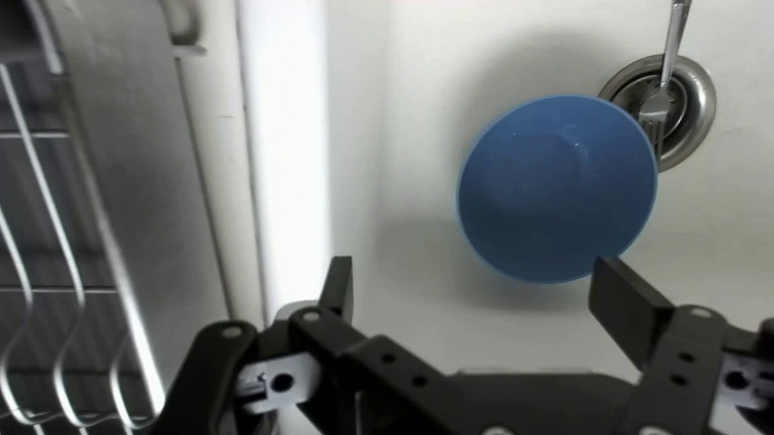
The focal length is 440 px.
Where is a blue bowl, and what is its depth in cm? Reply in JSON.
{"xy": [556, 188], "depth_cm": 44.0}
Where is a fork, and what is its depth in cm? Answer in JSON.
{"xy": [655, 109], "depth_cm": 41.3}
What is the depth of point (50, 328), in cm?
26.6
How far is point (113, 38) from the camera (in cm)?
16.3
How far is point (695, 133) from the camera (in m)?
0.417
